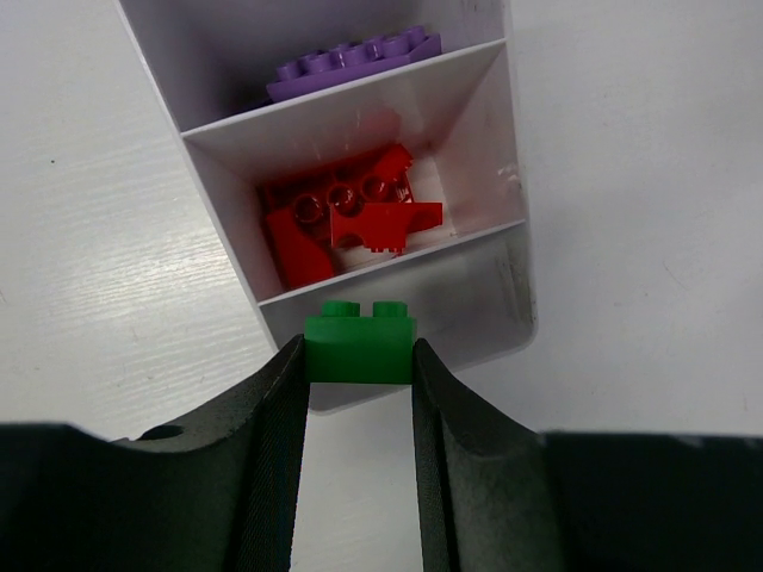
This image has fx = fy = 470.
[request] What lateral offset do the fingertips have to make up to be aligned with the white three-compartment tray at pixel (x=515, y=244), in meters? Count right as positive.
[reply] +0.053
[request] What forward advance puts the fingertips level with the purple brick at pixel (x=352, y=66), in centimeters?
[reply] 8.6
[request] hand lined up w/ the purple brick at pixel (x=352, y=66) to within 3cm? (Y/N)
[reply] N
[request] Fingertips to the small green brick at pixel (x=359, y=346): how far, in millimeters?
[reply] 16
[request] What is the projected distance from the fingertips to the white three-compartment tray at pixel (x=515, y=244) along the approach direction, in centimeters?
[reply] 3.5
